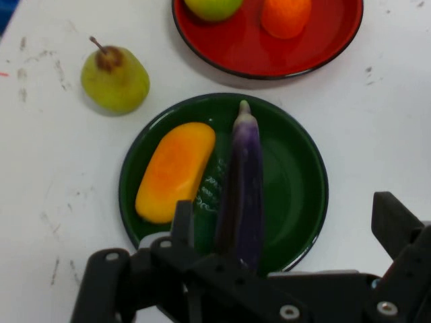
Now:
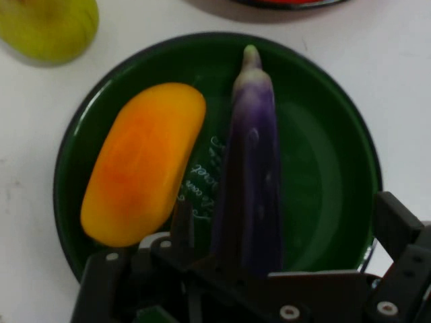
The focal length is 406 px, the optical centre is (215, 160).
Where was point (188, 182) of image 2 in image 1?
[203, 187]
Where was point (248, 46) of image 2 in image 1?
[242, 100]
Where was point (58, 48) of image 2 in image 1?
[125, 102]
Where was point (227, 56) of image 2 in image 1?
[229, 108]
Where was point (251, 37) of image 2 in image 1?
[244, 95]
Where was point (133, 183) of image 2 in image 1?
[169, 179]
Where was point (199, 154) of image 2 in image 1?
[211, 169]
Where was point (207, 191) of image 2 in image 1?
[216, 193]
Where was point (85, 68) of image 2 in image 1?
[138, 116]
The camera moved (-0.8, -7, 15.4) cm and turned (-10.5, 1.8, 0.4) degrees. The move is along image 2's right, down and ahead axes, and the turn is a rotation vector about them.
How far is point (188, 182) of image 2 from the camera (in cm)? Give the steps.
Match in image 1: (203, 187)
Lens distortion: small
Without the rotation = (203, 187) rotated by (10.5, -1.8, -0.4) degrees = (190, 112)
Disparity in y = 112 - 182 = -70 px
Pixels from centre = 112 - 160 = -48 px
Depth = (focal length * move down - pixels from centre * move ahead) / disparity = (406 * (-7) - (-48) * 15.4) / (-70) = (-2842 - (-739.2)) / (-70) = -2102.8 / (-70) = 30.0 cm
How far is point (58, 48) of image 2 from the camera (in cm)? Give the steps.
Match in image 1: (125, 102)
Lens distortion: small
Without the rotation = (125, 102) rotated by (10.5, -1.8, -0.4) degrees = (106, 23)
Disparity in x = 106 - 58 = 48 px
Pixels from centre = 106 - 215 = -109 px
Depth = (focal length * move right - pixels from centre * move ahead) / disparity = (406 * (-0.8) - (-109) * 15.4) / 48 = (-324.8 - (-1678.6)) / 48 = 1353.8 / 48 = 28.2 cm
